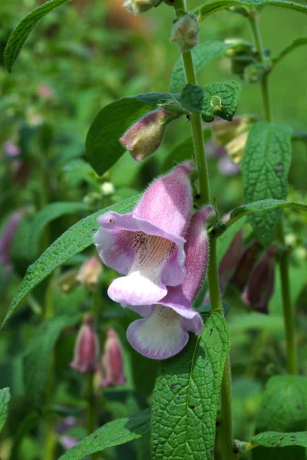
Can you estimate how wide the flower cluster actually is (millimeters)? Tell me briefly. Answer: Close to 28 millimetres.
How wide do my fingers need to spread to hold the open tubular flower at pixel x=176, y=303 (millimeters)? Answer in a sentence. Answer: I'd put it at 19 millimetres.
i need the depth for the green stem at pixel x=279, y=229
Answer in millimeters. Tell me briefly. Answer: About 381 millimetres from the camera.
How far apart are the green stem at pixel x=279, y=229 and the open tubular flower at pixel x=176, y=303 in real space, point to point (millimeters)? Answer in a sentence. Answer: They're about 118 millimetres apart.
